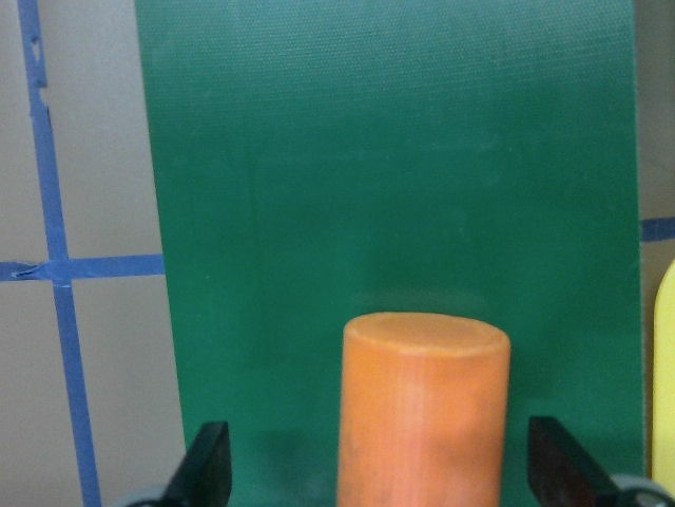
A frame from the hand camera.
Who's farther from the camera here, the point at x=171, y=292 or the point at x=79, y=390?
[A] the point at x=79, y=390
[B] the point at x=171, y=292
A
How far is the point at x=515, y=351 from where the picture was taken?
[A] 11 centimeters
[B] 15 centimeters
[C] 30 centimeters
[D] 21 centimeters
B
Please compute the straight-line distance between the point at x=95, y=42 and the point at x=252, y=236.
[A] 9 centimeters
[B] 3 centimeters
[C] 5 centimeters
[D] 15 centimeters
D
How much distance separates the camera from the point at x=435, y=254?
[A] 15 centimeters
[B] 58 centimeters
[C] 30 centimeters
[D] 113 centimeters
A
From the camera's point of view, which is nearer: the point at x=252, y=236 or the point at x=136, y=78?
[A] the point at x=252, y=236
[B] the point at x=136, y=78
A
Tell me how far into the scene the point at x=95, y=42 sits, measured from the camera.
[A] 40 centimeters
[B] 13 centimeters
[C] 23 centimeters
C
